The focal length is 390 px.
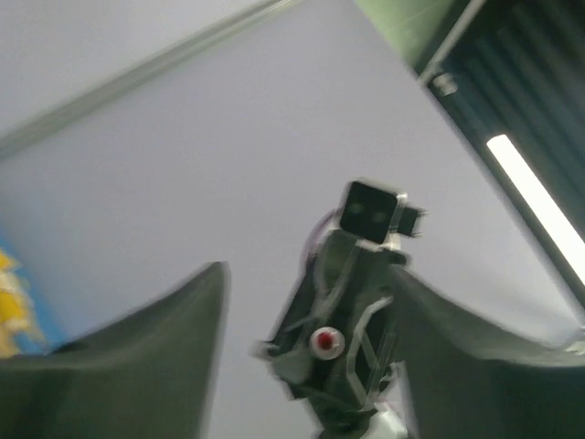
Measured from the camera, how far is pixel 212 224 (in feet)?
2.811

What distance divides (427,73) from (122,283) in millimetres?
2457

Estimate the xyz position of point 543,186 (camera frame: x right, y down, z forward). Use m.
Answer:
(1.635, -0.217, 2.453)

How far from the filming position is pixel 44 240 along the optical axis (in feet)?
2.718

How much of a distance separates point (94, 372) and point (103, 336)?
0.083 ft

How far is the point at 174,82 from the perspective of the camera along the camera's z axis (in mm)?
908

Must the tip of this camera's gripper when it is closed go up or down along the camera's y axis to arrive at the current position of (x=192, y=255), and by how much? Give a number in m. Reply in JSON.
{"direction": "down", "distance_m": 0.056}

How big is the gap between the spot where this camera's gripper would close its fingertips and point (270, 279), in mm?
704

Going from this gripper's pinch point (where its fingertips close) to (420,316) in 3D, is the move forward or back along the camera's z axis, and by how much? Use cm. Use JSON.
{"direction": "back", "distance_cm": 4.4}

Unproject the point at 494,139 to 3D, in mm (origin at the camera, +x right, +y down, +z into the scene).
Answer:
(1358, -538, 2562)

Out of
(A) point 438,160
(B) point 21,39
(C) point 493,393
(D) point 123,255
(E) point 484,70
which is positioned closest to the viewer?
(C) point 493,393

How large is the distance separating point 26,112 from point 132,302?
17.86 inches

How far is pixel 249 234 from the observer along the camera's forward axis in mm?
858

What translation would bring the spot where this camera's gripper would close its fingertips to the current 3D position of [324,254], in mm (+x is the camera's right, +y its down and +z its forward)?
(14, 1, 95)

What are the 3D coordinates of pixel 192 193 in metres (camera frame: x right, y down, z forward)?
(-0.215, -0.056, 0.866)

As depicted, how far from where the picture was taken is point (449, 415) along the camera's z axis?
0.082 m

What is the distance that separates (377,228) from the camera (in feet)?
0.933

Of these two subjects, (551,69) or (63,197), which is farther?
(551,69)

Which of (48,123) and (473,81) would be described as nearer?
(48,123)

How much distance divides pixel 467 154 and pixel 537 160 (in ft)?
6.291

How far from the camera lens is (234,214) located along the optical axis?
2.833ft

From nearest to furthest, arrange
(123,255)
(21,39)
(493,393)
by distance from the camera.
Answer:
(493,393), (21,39), (123,255)

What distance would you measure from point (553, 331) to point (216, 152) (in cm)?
85.1

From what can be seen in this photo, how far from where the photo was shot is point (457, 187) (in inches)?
35.21

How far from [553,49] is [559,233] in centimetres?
114.2

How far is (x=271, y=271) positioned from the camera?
2.776ft
